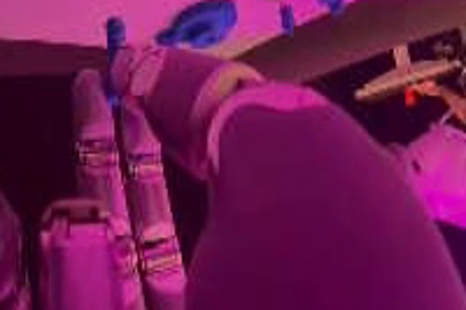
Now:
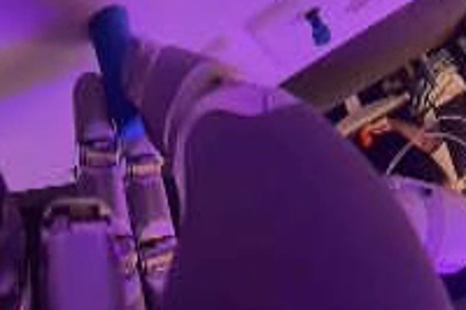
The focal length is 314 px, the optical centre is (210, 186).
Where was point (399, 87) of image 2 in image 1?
[450, 52]
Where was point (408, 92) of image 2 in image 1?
[460, 59]
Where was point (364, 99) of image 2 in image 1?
[414, 55]
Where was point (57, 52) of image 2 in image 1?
out of view
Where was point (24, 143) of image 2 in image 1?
out of view
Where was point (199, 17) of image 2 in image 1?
out of view
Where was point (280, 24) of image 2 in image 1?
out of view
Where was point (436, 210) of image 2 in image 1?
out of view
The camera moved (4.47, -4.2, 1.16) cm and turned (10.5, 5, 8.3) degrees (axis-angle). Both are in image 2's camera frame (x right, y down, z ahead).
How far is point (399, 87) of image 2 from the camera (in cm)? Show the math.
In image 1: (450, 52)
Lens distortion: too large to triangulate
Estimated depth ~ 137.0 cm
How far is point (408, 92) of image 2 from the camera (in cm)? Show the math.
In image 1: (460, 59)
Lens distortion: too large to triangulate
Estimated depth ~ 131.7 cm
